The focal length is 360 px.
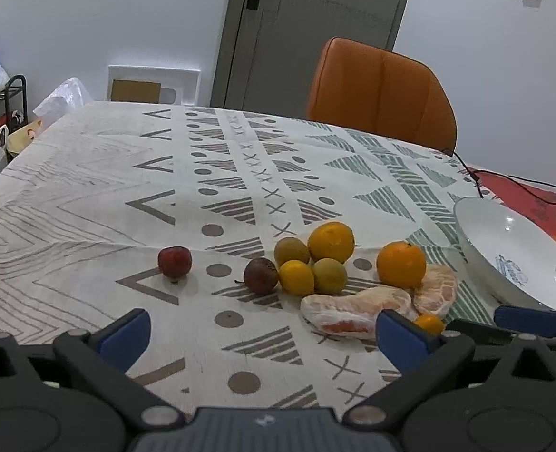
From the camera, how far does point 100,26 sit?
1330 mm

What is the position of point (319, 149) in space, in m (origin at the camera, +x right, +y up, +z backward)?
(0.059, 0.108, -0.489)

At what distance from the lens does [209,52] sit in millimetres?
1536

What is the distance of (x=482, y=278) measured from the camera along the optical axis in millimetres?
305

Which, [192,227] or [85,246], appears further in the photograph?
[192,227]

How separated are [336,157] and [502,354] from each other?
1.381ft

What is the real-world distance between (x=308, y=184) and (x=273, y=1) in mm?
1468

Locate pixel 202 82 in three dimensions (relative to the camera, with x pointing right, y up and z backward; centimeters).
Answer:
(-36.5, 70.8, -161.4)

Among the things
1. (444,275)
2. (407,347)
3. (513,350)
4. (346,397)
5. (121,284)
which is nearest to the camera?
(513,350)

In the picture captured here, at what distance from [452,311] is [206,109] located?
45.5 cm

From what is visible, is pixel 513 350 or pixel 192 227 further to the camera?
pixel 192 227

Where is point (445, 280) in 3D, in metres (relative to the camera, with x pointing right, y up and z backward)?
(0.144, -0.046, -0.279)

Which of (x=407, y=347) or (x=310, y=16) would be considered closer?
(x=407, y=347)

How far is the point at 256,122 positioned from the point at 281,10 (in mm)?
1289

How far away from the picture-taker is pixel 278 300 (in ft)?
0.808

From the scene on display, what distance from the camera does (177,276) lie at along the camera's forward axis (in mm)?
235

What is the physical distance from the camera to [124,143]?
0.386 metres

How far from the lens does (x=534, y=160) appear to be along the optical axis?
901 mm

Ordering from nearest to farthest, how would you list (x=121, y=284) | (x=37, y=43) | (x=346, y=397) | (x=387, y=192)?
(x=346, y=397) < (x=121, y=284) < (x=387, y=192) < (x=37, y=43)

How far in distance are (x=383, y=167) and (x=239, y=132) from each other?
21.0 cm

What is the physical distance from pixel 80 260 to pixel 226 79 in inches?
62.86

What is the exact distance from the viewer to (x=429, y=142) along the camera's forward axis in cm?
91.4

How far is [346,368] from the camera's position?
0.207 meters
